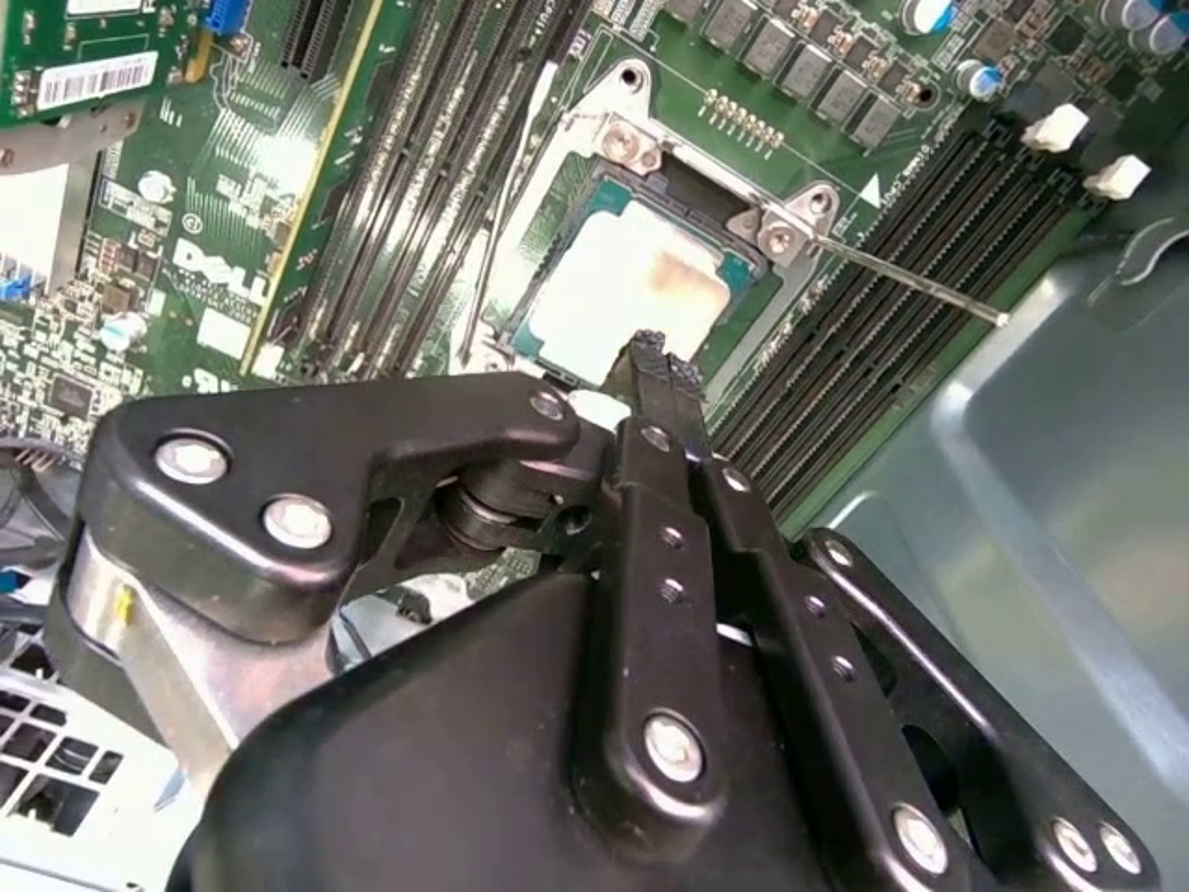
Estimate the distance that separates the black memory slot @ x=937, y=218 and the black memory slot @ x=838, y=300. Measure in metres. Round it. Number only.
0.03

